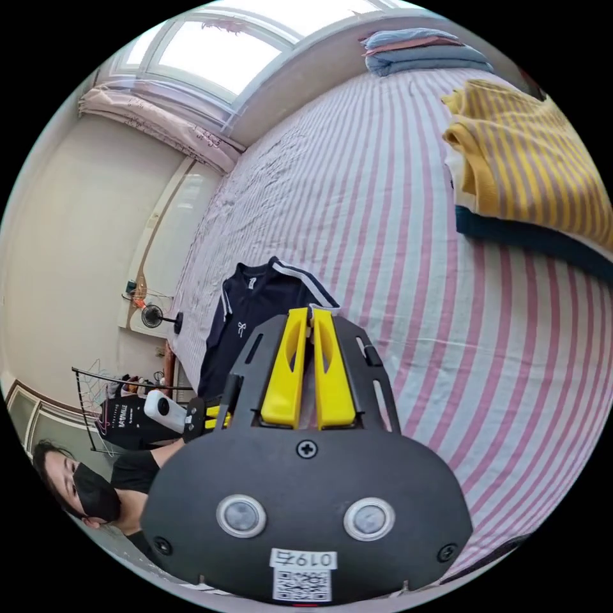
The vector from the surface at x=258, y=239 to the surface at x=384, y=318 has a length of 61.1 cm.
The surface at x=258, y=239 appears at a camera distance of 69.3 cm.
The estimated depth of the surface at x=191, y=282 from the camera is 148.1 cm.
